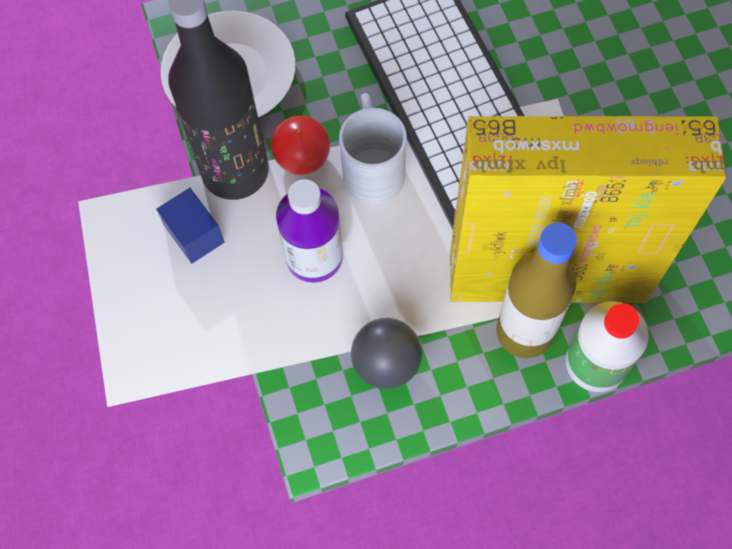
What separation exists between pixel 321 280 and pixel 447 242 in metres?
0.141

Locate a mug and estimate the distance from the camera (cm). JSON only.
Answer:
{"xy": [373, 146], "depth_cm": 116.2}

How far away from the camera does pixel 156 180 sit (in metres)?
2.204

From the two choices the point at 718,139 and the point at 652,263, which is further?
the point at 652,263

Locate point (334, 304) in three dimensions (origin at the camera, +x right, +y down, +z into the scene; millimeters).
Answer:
(-33, 32, 1102)

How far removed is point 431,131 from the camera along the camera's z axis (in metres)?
1.163

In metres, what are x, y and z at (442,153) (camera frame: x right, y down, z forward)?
(0.084, -0.132, 1.149)

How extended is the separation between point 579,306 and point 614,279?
71 mm

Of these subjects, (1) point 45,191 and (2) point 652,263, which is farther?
(1) point 45,191

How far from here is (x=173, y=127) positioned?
2.251m

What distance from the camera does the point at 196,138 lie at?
1037 mm

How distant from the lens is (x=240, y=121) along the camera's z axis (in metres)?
1.018

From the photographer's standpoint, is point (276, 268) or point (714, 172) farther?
point (276, 268)

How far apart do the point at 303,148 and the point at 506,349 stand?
0.299 metres

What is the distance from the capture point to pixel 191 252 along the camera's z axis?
1.101 metres

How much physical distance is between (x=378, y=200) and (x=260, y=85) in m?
0.202

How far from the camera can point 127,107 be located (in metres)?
2.273

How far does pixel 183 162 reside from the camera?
221.9cm
